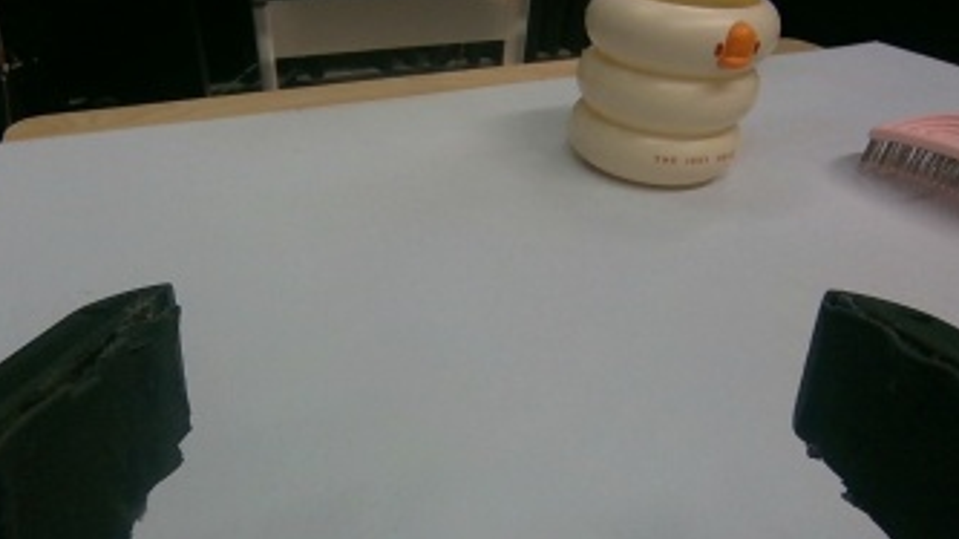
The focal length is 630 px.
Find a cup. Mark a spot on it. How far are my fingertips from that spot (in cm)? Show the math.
Where the fingertips would meet: pixel (484, 330), depth ≈ 11.4 cm
Cup: pixel (683, 30), depth ≈ 31.4 cm
Ahead = object depth − fingertip depth = 31.4 − 11.4 = 20.0 cm
Right of the fingertips ≈ 11.8 cm
Down from the fingertips ≈ -13.8 cm
Distance = √(ahead² + right² + down²) = √(20.0² + 11.8² + (-13.8)²) = 27.0 cm
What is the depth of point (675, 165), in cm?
35.4
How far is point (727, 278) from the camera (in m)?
0.300
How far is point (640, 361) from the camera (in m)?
0.251
